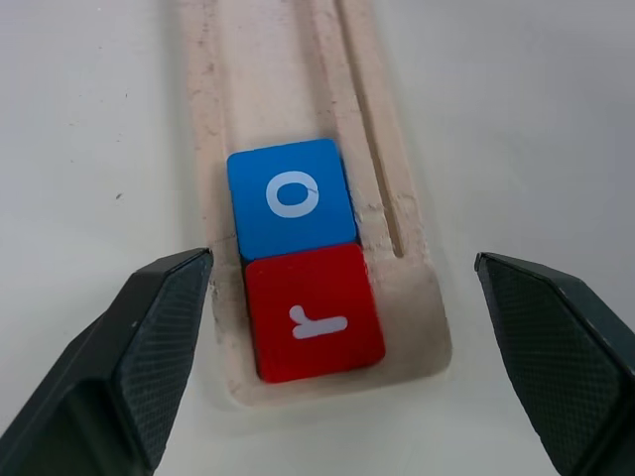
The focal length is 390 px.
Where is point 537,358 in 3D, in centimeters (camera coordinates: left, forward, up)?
(-4.4, 7.7, -2.3)

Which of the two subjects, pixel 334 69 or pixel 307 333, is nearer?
pixel 307 333

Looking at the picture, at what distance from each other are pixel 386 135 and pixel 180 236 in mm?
75

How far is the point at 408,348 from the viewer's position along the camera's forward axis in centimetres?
10.6

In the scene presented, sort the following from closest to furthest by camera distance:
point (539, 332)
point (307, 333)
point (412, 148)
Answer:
point (539, 332) → point (307, 333) → point (412, 148)

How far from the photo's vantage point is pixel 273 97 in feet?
0.45

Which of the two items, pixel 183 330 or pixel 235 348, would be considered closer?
pixel 183 330

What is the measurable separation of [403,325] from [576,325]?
0.159 feet

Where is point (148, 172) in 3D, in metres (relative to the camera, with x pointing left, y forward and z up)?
(0.058, 0.136, 0.024)

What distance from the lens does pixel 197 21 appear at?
141 mm

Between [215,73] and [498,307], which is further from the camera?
[215,73]

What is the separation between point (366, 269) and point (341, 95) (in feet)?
0.20

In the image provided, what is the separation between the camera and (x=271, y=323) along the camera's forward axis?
10.1cm

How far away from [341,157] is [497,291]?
61mm

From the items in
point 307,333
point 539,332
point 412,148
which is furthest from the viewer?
point 412,148

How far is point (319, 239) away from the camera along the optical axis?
0.11 meters

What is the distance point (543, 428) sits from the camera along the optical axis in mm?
75

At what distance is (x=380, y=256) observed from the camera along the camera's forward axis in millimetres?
115

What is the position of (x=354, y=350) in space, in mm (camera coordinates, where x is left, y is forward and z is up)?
(-10, 99, -28)

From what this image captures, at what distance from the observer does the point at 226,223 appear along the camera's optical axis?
11.8 centimetres

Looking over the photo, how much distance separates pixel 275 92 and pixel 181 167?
4.2cm

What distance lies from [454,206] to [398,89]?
4.7 cm

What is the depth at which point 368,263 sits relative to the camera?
0.374 ft
